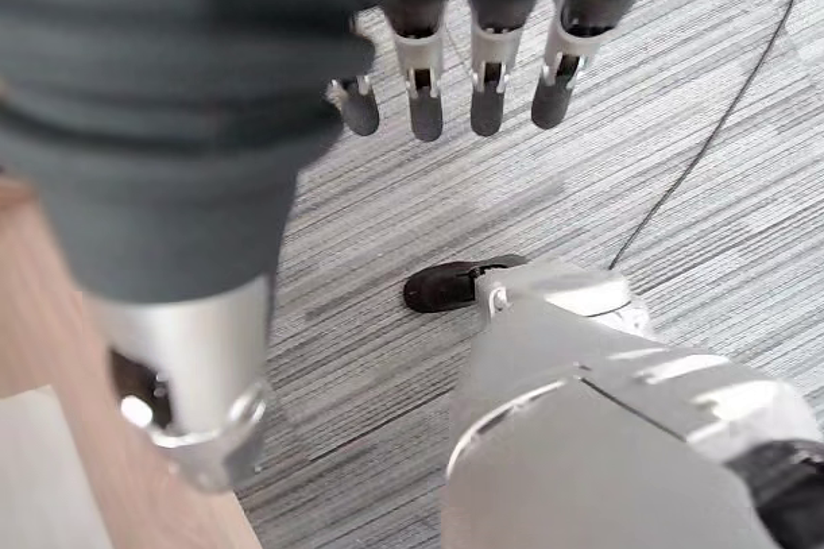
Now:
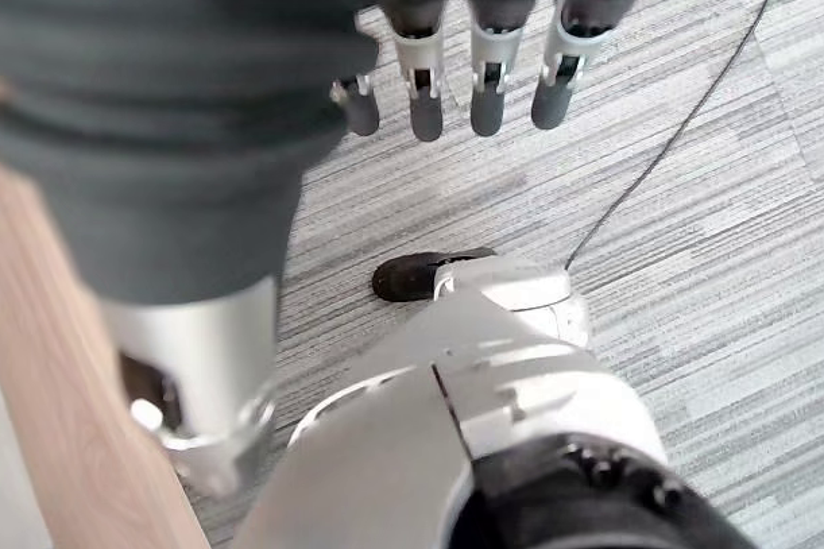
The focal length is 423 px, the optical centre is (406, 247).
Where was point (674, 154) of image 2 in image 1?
[714, 152]
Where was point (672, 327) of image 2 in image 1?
[725, 327]
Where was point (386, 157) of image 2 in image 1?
[423, 174]
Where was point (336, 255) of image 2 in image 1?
[380, 274]
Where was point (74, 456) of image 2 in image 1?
[141, 484]
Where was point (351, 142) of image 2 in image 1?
[388, 162]
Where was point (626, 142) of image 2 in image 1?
[663, 143]
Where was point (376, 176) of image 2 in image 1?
[415, 193]
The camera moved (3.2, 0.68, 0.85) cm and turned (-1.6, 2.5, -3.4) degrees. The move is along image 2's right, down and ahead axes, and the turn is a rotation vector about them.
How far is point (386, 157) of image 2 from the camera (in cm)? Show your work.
Same point in image 1: (423, 174)
Lens distortion: small
Corrected for the turn = (423, 174) rotated by (1.6, -2.5, 3.4) degrees = (409, 162)
Disparity in x = 409 − 386 = 23 px
Pixels from centre = 409 − 406 = 3 px
Depth = (focal length × move right − pixels from centre × move ahead) ÷ disparity = (423 × 3.2 − 3 × 0.85) ÷ 23 = (1353.6 − 2.55) ÷ 23 = 1351.05 ÷ 23 = 58.7 cm
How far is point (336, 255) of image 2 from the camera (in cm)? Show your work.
Same point in image 1: (380, 274)
Lens distortion: small
Corrected for the turn = (380, 274) rotated by (1.6, -2.5, 3.4) degrees = (360, 260)
Disparity in x = 360 − 336 = 24 px
Pixels from centre = 360 − 406 = -46 px
Depth = (focal length × move right − pixels from centre × move ahead) ÷ disparity = (423 × 3.2 − (-46) × 0.85) ÷ 24 = (1353.6 − (-39.1)) ÷ 24 = 1392.7 ÷ 24 = 58.0 cm
